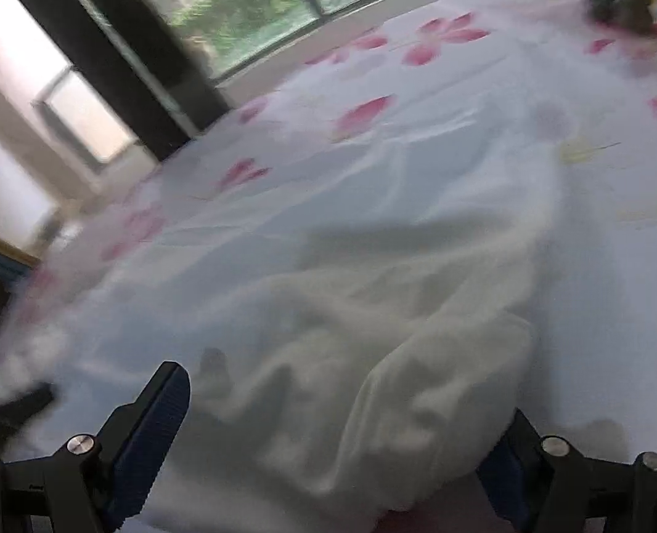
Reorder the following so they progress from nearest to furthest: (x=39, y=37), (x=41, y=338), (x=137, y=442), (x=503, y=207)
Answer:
(x=137, y=442) < (x=503, y=207) < (x=41, y=338) < (x=39, y=37)

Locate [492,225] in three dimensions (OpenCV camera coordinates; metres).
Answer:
(0.062, -0.015, 0.133)

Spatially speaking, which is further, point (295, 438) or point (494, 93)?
point (494, 93)

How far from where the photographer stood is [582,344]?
0.095m

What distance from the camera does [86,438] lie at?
0.224 feet

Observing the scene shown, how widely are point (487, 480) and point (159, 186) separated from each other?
0.420m

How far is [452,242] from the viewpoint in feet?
0.448

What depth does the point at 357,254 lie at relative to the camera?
15.4 centimetres

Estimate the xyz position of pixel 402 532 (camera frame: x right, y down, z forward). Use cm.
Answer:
(2.2, 7.6, 8.9)

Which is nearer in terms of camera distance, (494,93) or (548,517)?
(548,517)

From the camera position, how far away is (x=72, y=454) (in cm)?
6.2

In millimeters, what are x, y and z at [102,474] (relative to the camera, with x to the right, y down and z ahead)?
(-48, 44, 62)

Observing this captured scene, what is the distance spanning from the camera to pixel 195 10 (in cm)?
143.3

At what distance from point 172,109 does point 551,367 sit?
518 mm

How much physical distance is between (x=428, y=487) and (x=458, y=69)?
25.4cm

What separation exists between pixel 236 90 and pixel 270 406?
5.994 ft

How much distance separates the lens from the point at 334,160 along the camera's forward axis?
224 millimetres

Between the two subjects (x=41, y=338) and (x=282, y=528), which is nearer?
(x=282, y=528)

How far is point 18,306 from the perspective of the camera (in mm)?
468

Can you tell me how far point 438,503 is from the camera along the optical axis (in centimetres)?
9.0

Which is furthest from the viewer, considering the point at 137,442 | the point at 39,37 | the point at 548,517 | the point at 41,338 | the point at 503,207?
the point at 39,37

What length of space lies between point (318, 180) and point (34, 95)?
2.181 m

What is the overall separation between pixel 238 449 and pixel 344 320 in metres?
0.053
